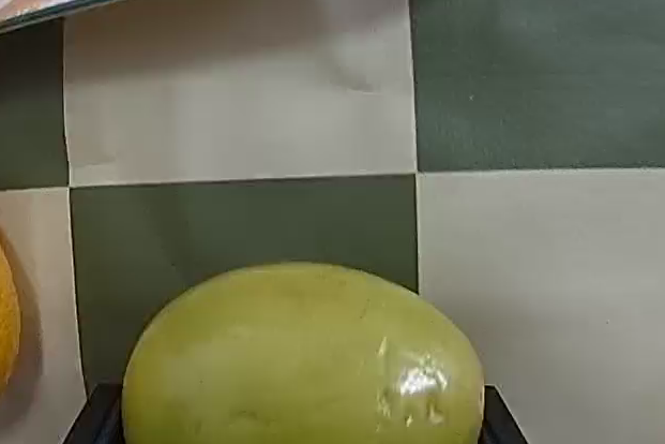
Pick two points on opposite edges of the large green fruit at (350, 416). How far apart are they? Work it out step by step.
Actual size ≈ 5.4 cm
Edge pixels: (123, 416), (480, 416)
Size in pixels = 480 − 123 = 357 px
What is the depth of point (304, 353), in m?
0.087
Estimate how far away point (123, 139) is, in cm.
14.0
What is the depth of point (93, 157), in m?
0.142
